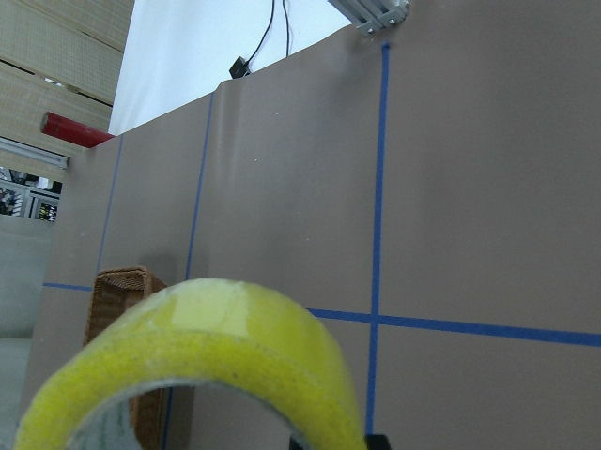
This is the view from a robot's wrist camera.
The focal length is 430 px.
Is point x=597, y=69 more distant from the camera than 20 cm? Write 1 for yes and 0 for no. 1
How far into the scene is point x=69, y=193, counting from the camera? 131.5 cm
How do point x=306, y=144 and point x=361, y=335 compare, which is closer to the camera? Point x=361, y=335
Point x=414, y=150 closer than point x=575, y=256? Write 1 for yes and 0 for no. 0
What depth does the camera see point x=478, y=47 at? 47.2 cm
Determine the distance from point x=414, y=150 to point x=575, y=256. 20.2 cm
